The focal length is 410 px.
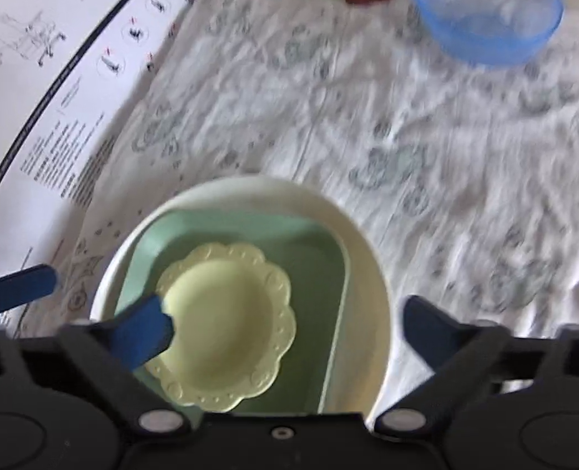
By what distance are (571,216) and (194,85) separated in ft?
0.994

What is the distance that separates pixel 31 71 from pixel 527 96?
433 millimetres

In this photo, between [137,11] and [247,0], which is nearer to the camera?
[247,0]

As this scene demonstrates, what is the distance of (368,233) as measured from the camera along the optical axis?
23.1cm

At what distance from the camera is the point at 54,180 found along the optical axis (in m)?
0.344

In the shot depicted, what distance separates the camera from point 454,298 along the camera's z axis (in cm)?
20.0

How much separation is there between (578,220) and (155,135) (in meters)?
0.312

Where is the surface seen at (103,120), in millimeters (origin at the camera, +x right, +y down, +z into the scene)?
(-184, -111, 368)

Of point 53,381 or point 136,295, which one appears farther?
point 136,295

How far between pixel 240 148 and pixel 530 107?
20.0 centimetres

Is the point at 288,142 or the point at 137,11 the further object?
the point at 137,11

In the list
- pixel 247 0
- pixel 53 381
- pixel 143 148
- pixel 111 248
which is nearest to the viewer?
pixel 53 381

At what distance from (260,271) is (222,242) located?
35 mm

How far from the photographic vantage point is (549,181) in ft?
0.671

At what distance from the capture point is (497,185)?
0.214 metres

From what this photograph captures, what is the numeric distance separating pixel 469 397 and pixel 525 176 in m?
0.189

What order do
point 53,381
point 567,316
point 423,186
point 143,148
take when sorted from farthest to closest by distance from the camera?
point 143,148 → point 423,186 → point 567,316 → point 53,381

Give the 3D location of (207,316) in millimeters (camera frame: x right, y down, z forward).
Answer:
(-47, 48, 234)

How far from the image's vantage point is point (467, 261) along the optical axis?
0.206 m

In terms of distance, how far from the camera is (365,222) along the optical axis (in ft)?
0.766

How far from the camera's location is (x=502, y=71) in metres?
0.238

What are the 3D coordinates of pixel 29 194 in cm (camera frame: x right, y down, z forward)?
(-24.5, -3.4, 33.3)

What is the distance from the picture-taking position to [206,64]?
0.339m
